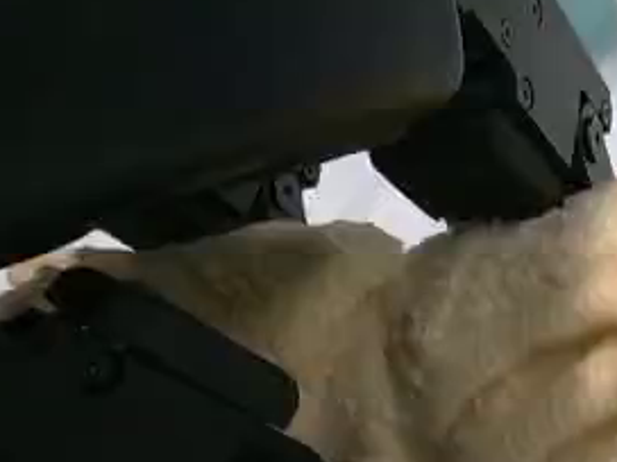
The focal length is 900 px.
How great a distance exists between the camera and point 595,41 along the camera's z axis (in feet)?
0.909

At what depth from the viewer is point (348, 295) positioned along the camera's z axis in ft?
0.406

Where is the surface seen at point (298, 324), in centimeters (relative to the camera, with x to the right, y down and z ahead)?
(-0.1, 1.3, 12.2)

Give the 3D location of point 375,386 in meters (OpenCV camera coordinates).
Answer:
(0.009, 0.021, 0.118)

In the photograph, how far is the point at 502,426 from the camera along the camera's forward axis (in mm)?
109

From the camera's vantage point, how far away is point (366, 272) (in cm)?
12.5

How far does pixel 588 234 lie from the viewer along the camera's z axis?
0.362 feet

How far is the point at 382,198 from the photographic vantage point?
0.277 metres

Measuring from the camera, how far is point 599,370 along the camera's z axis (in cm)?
10.2

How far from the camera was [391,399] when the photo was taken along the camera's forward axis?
117 millimetres

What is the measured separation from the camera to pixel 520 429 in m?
0.108

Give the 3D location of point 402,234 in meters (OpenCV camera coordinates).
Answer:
(0.027, 0.001, 0.253)
